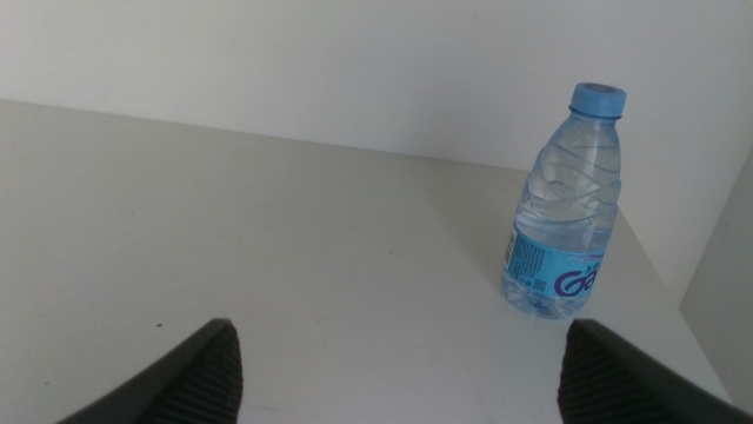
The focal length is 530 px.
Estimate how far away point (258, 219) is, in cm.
47.7
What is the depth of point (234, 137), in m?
0.648
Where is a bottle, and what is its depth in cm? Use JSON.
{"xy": [566, 213], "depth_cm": 34.6}
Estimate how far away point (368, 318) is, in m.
0.371
